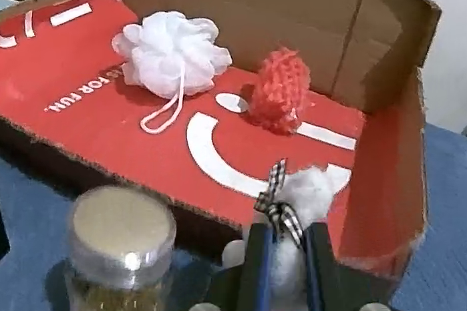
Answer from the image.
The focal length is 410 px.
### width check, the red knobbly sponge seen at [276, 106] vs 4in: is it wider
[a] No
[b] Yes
a

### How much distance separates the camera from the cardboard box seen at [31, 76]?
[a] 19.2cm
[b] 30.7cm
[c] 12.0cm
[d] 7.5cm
b

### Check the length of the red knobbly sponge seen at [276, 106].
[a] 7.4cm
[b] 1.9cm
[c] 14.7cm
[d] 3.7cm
a

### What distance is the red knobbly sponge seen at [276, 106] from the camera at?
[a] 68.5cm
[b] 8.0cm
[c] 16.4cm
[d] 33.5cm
d

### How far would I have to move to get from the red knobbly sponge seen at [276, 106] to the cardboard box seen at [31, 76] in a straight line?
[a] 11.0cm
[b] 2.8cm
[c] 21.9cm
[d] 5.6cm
c

